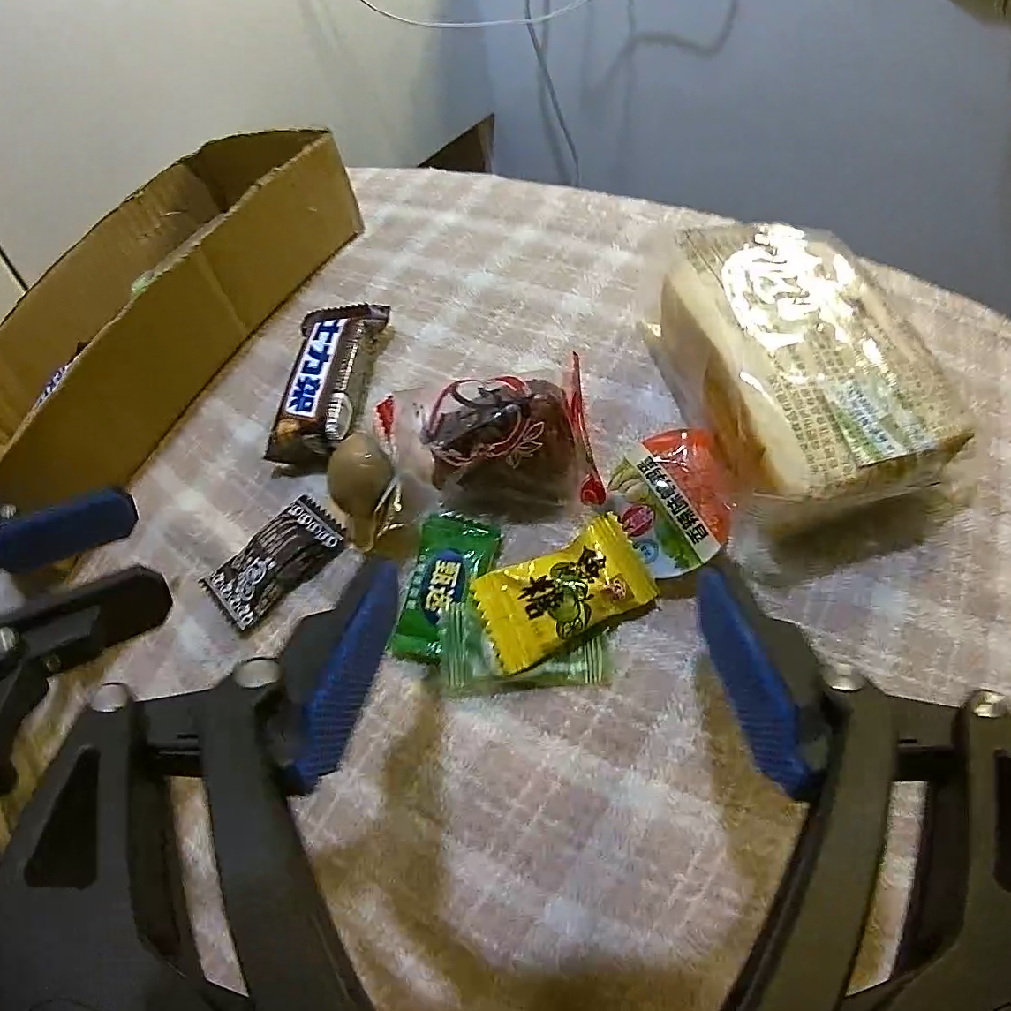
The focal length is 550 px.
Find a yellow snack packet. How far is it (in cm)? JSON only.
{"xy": [538, 608], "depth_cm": 13.9}
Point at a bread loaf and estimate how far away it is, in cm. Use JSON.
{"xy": [827, 405], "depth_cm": 14.2}
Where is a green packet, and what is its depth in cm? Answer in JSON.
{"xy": [459, 548], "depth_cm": 15.9}
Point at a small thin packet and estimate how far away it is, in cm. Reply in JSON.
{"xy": [292, 548], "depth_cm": 16.0}
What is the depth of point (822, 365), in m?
0.150
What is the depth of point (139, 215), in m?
0.280
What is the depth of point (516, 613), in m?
0.139
